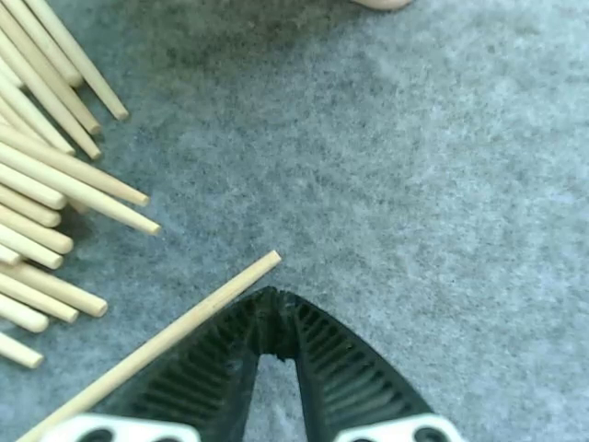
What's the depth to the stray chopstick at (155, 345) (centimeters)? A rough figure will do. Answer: Maybe 13 centimeters.
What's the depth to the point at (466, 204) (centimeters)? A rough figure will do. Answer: Maybe 15 centimeters.
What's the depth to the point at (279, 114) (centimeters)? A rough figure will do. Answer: Maybe 15 centimeters.
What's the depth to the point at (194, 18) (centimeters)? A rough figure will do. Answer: Maybe 16 centimeters.
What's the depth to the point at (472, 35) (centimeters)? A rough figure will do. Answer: Maybe 16 centimeters.
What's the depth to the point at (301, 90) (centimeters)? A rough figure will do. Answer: Maybe 15 centimeters.
